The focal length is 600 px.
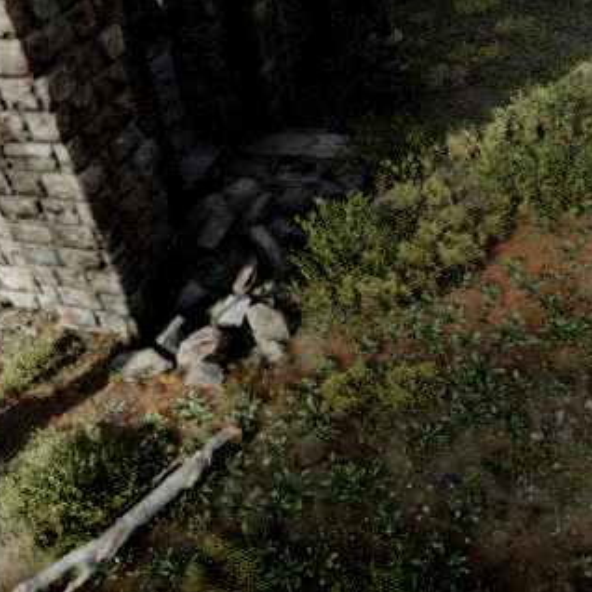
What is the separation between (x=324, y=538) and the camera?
207 inches

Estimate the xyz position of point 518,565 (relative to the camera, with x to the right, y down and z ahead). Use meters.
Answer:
(1.77, 2.12, 4.83)

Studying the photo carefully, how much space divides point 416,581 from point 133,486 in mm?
2683

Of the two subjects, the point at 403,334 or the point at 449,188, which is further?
the point at 449,188

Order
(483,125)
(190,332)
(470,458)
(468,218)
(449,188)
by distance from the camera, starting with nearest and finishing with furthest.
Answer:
(470,458) → (190,332) → (468,218) → (449,188) → (483,125)

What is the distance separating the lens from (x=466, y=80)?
37.5 ft

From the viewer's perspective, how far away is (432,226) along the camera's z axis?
25.2 ft

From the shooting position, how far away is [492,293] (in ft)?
22.7

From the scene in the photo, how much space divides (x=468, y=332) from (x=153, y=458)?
3558 millimetres

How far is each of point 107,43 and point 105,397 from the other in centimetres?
381

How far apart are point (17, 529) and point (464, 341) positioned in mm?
4797

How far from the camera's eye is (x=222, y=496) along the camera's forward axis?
225 inches

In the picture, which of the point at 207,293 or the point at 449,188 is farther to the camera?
the point at 449,188

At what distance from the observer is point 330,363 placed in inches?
258

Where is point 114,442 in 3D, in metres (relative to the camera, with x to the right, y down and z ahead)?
(-1.79, 1.43, 6.00)

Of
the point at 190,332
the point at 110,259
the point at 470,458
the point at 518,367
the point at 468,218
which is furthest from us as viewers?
the point at 468,218

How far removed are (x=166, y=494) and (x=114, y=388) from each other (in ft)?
5.66

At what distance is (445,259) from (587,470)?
2.94 meters

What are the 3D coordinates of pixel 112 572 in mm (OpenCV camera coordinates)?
(-1590, 2391, 5335)

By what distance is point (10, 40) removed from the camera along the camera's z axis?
4933mm

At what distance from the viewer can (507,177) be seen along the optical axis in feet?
27.0

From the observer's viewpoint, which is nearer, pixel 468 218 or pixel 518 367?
pixel 518 367

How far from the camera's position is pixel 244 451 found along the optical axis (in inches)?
237
